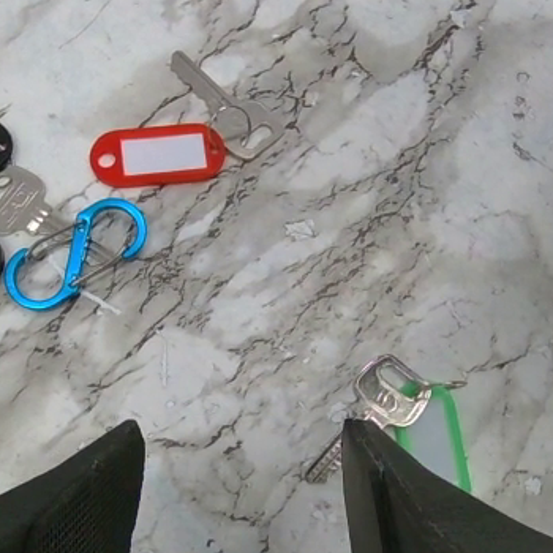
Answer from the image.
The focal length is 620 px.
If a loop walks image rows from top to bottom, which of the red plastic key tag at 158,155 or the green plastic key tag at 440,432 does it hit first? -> the red plastic key tag
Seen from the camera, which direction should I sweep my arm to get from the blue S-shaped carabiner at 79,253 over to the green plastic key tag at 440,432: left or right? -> right
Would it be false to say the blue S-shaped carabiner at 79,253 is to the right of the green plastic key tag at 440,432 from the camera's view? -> yes
